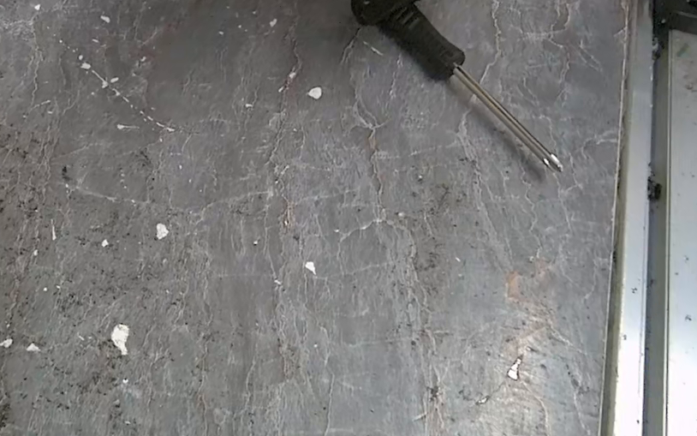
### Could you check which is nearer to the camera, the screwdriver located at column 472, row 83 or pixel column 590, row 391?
Pixel column 590, row 391.

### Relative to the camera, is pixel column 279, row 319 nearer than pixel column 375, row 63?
Yes.

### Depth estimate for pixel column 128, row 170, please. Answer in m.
About 0.27 m.

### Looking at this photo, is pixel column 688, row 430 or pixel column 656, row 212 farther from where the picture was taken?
Pixel column 656, row 212.

